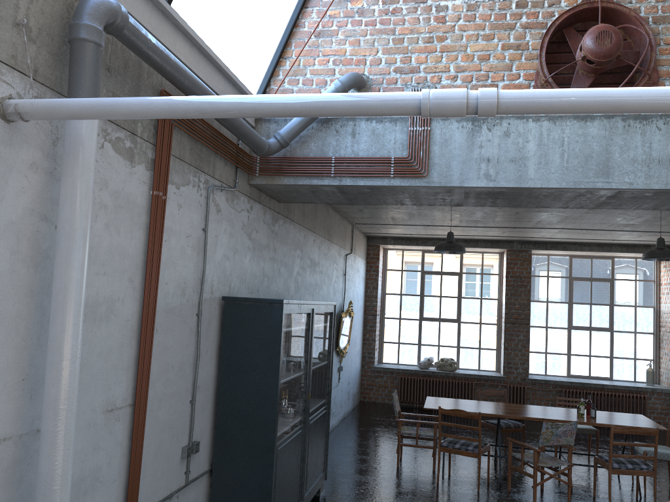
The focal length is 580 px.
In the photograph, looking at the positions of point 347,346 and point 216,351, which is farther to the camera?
point 347,346

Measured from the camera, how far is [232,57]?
517 centimetres

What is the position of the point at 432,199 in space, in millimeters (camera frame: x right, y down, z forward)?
(1023, -544, 6070)

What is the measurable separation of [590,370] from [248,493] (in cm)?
1079

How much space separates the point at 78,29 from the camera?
2859mm

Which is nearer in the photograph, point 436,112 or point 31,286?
point 436,112

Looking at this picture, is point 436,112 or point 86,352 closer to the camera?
point 436,112

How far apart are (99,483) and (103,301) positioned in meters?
1.10

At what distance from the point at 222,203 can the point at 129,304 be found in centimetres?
165

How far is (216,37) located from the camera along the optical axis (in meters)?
4.80

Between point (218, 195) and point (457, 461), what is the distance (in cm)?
592

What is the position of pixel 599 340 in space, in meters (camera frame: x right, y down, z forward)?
(6.14, 2.07, 13.46)

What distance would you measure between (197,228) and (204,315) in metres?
0.75

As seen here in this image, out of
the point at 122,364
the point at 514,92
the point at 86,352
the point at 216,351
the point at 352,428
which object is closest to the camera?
the point at 514,92

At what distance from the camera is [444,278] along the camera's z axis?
1429cm

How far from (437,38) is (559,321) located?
983 centimetres

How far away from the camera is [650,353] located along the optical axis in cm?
1322

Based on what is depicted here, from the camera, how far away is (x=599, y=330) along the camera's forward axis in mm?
13450

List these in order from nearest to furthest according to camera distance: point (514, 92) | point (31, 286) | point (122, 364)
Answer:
1. point (514, 92)
2. point (31, 286)
3. point (122, 364)

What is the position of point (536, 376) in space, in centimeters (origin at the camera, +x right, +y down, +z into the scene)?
(462, 288, 1327)

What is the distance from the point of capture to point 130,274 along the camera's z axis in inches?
147

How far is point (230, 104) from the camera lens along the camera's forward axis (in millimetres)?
2412

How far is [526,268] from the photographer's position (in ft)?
43.3
